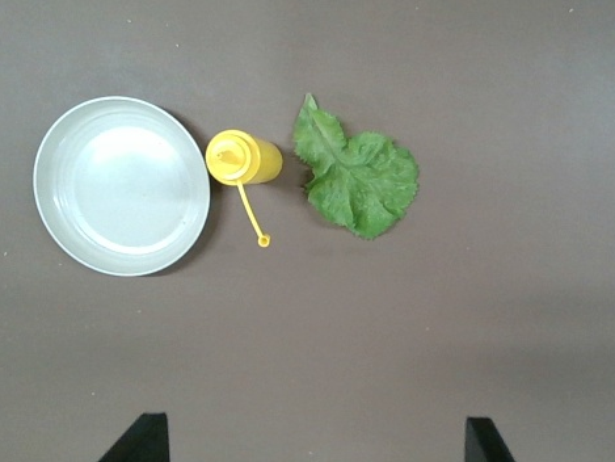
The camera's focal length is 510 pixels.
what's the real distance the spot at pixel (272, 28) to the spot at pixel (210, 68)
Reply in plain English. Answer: The distance is about 8.2 centimetres.
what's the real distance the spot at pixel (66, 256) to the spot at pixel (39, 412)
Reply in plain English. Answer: The distance is about 20.6 centimetres.
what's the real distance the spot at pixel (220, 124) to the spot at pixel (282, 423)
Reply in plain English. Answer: The distance is about 36.5 centimetres.
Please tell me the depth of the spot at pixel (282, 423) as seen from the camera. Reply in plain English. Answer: Around 62.4 centimetres.
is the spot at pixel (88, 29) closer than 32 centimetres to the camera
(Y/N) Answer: N
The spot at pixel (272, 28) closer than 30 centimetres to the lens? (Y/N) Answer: N
